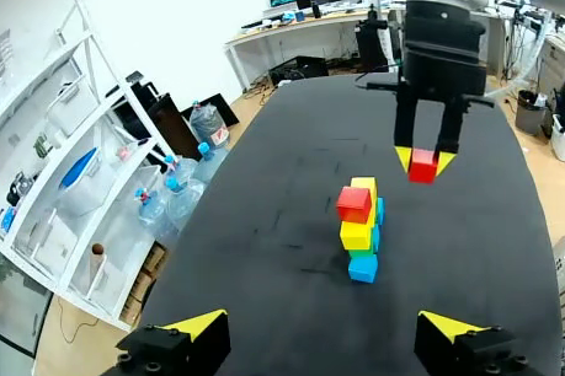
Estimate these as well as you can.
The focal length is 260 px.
- gripper opening for the small red plastic cube near (x=353, y=203) (cm): 3.7
